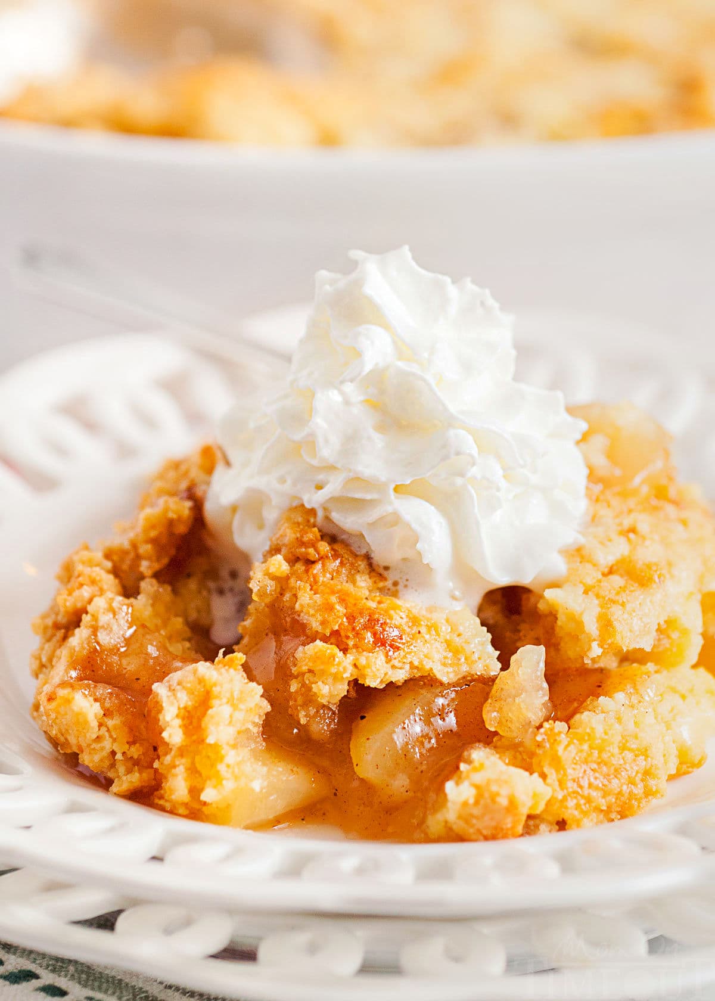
Input: The swirled whipped cream width, in centimetres?
Output: 5.7 cm
Input: What is the direct line distance between the swirled whipped cream at (409, 440) and the cooked apple slice at (414, 733), in centimetres?
Output: 5.1 cm
